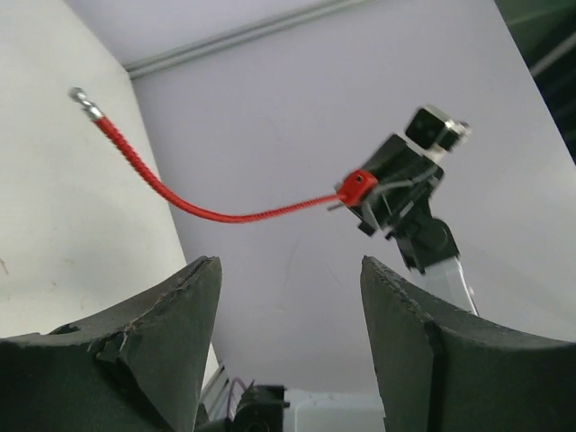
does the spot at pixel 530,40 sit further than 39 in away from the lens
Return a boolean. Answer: True
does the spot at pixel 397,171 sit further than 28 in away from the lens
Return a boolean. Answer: False
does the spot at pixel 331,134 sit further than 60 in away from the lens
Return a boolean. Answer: False
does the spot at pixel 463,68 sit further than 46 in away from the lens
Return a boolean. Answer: False
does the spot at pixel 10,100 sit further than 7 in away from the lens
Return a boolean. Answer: True
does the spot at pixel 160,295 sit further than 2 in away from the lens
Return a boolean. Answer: True
